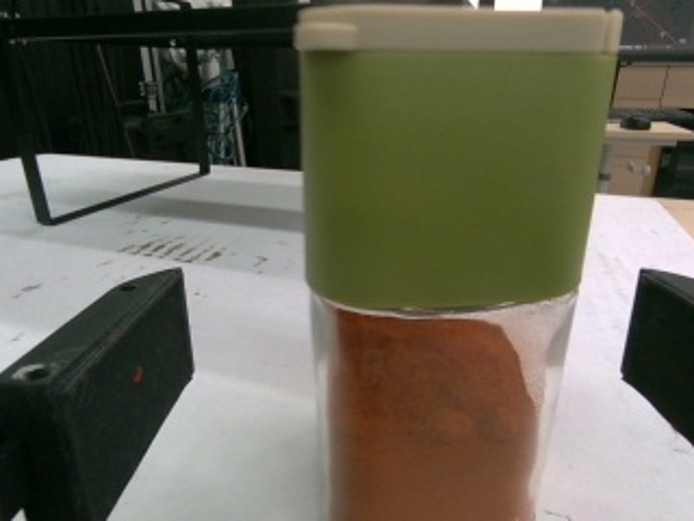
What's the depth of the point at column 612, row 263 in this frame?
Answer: That's 30 centimetres.
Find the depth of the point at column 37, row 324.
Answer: It's 23 centimetres away.
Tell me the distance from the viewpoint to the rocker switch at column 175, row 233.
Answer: I can't tell, because I don't see any rocker switch.
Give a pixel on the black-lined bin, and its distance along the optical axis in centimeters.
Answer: I'd need a view that shows the black-lined bin, and this one doesn't.
